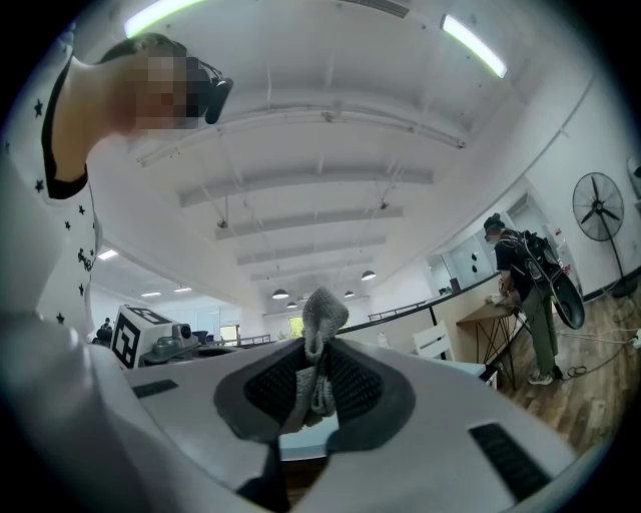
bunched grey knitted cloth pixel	(x=317, y=346)
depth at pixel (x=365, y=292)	21.1 feet
